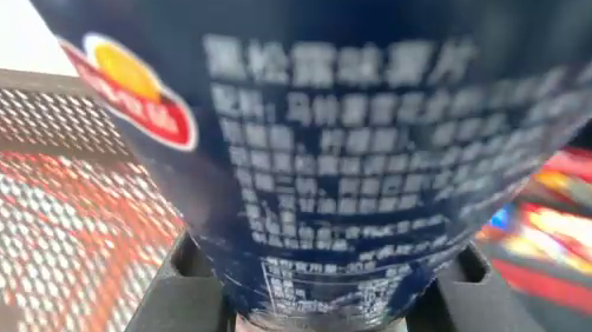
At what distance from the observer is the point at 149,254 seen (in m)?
0.316

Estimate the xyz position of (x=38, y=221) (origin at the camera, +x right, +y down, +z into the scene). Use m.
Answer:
(-0.223, 0.048, 0.322)

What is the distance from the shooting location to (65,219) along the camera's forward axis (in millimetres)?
324

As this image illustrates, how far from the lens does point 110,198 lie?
334 mm

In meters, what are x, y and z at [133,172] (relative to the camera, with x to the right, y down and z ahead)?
(-0.146, 0.006, 0.341)

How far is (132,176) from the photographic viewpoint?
341 millimetres

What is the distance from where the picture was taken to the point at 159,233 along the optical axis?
32.3cm

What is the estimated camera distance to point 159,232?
323mm

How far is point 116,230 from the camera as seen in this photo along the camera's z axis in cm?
32.3

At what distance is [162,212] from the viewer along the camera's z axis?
33.1cm

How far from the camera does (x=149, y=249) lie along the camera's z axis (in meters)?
0.317

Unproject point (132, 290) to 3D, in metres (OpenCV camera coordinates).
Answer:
(-0.132, 0.100, 0.301)
